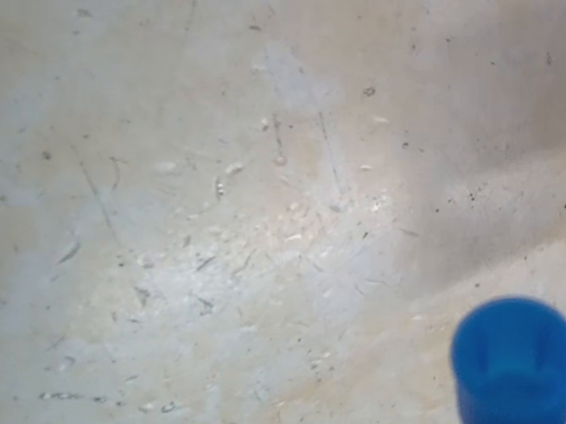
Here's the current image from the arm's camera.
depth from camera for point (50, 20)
About 16cm
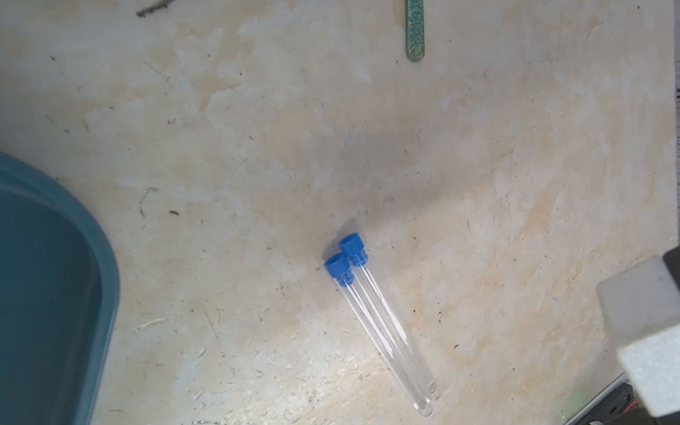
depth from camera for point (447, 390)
About 32cm
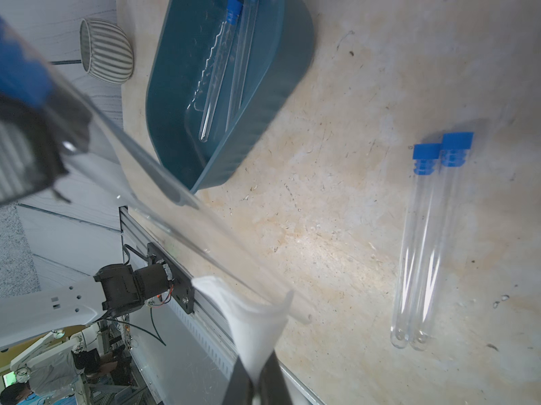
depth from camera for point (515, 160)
About 15cm
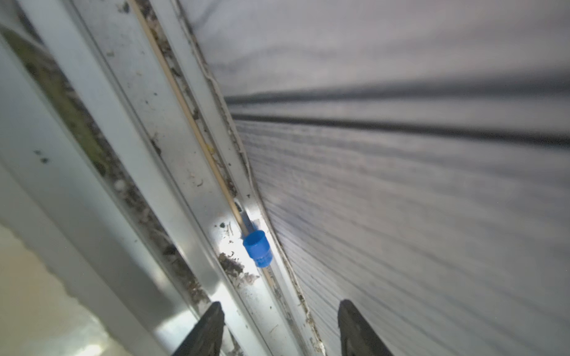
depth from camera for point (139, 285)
About 9cm
